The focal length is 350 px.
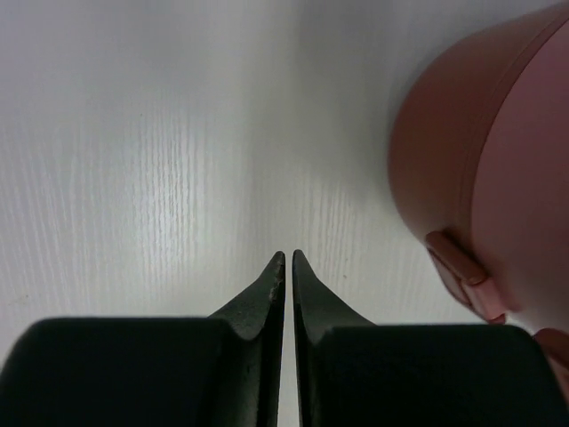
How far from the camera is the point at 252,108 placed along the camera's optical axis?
0.653 ft

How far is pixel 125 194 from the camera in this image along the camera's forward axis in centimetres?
20.3

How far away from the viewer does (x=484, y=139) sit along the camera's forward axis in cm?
12.3

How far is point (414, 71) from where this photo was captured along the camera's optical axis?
205 millimetres

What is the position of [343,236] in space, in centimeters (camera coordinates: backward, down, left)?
(-23.1, 1.4, -3.6)

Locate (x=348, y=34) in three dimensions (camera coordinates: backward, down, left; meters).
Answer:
(-0.194, -0.102, -0.033)

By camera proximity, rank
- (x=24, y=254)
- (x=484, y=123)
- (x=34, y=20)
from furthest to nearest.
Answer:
(x=24, y=254), (x=34, y=20), (x=484, y=123)

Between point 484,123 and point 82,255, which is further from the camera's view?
point 82,255

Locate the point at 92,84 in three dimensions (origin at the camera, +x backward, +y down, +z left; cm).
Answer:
(-18.4, -7.0, 10.5)

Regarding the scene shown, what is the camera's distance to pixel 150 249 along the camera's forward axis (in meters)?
0.215

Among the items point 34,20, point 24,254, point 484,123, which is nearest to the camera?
point 484,123

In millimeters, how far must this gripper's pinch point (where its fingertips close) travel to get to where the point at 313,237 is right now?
81

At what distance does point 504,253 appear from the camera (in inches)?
4.76

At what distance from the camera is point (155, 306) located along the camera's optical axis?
227 millimetres

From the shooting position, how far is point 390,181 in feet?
0.715

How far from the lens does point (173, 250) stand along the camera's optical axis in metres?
0.217

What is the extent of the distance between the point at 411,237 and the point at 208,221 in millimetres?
136

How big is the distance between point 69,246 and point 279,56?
167 mm

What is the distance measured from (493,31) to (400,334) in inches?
7.15

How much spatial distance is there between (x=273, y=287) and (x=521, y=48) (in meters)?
0.116

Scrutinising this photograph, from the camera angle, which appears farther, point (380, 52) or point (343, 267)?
point (343, 267)

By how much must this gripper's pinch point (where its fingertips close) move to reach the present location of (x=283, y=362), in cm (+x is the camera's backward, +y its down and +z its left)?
(4.6, 2.5, 0.0)

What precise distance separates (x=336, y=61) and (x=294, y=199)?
84 millimetres

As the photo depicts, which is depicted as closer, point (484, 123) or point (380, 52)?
point (484, 123)

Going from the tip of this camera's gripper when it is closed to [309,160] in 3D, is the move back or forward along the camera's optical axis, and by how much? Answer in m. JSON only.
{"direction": "forward", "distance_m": 0.063}

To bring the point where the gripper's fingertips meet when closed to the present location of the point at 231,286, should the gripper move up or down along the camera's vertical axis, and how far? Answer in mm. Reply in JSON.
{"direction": "down", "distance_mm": 29}

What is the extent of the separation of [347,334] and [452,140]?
0.133 meters
